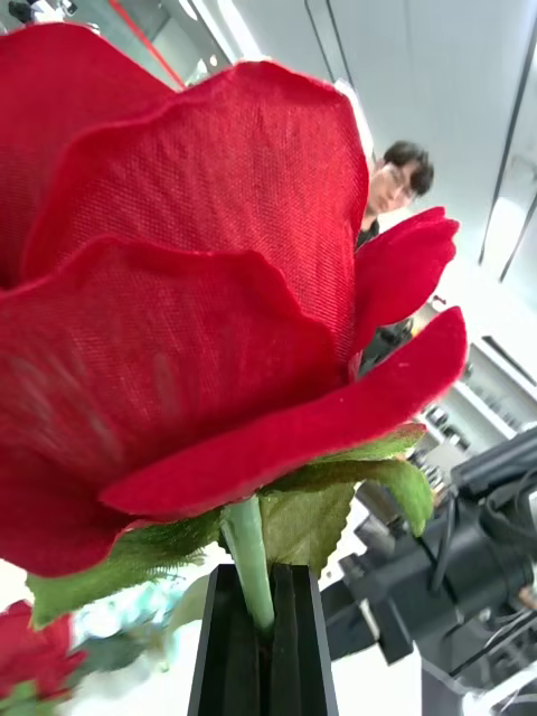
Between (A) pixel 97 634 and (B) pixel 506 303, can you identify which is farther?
(B) pixel 506 303

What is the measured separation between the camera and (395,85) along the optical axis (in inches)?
140.94

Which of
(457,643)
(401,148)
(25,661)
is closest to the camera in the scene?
(25,661)

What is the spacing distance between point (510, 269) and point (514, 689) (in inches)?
140.86

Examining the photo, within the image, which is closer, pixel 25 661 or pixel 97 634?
pixel 25 661

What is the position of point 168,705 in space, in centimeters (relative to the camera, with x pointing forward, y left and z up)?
(44.0, 9.9, -35.3)

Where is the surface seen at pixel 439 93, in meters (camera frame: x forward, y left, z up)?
(3.254, -1.295, 1.990)

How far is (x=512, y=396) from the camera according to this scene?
4601mm

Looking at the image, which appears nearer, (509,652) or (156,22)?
(509,652)

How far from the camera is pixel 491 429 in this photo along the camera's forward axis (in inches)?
182.86

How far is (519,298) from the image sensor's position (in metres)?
4.71

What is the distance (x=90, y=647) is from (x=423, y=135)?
4.38m

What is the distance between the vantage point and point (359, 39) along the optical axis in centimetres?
347.9

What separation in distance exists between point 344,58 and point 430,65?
1.06m

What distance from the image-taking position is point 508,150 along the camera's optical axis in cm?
316.3

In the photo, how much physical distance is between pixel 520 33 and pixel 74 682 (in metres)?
3.26

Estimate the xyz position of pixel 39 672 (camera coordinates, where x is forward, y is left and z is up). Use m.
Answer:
(0.328, 0.171, -0.238)

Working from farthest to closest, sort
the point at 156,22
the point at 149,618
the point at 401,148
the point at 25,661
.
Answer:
the point at 156,22
the point at 401,148
the point at 149,618
the point at 25,661

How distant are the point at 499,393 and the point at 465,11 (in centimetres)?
346.4

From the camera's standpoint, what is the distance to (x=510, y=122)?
293.9 cm

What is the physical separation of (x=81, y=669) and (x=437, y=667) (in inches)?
119.44

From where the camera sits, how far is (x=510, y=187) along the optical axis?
3.49 m

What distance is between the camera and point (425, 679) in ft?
8.01
